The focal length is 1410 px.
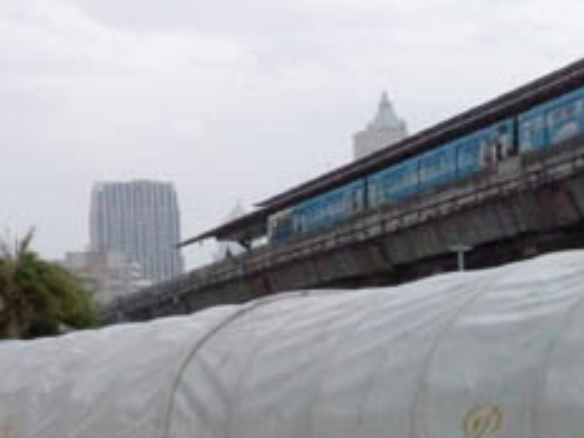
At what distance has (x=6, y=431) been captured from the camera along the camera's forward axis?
15062 mm

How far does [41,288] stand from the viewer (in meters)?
54.6

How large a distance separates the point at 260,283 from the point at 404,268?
1244cm

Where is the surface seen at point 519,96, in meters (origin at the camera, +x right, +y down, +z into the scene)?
(9.42, -5.13, 60.57)

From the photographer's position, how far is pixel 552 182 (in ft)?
132

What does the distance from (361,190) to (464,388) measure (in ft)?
179

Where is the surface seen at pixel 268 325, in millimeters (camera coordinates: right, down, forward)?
(-201, 874, 11713)

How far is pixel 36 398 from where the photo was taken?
1463 cm

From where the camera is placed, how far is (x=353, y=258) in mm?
53270

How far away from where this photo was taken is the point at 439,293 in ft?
33.5

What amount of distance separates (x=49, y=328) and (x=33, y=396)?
1697 inches

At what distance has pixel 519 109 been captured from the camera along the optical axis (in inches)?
2156

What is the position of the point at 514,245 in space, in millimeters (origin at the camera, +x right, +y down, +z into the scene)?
(7041, 815, 46613)

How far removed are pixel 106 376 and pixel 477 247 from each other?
112 ft

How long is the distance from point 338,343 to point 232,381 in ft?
4.21

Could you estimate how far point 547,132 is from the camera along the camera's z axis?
48046 mm

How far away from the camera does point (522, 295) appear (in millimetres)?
9347

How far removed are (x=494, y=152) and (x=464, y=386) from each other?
141 feet
